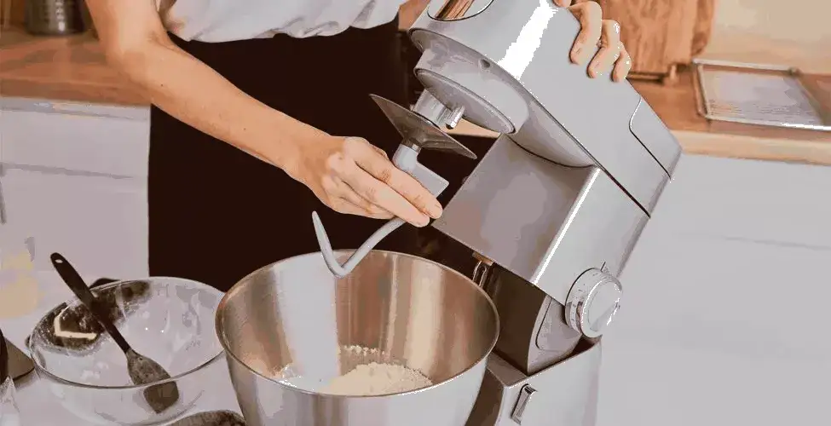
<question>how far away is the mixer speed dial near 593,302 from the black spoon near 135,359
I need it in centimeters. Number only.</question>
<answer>41.9</answer>
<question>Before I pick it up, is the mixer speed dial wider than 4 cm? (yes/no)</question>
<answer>yes</answer>
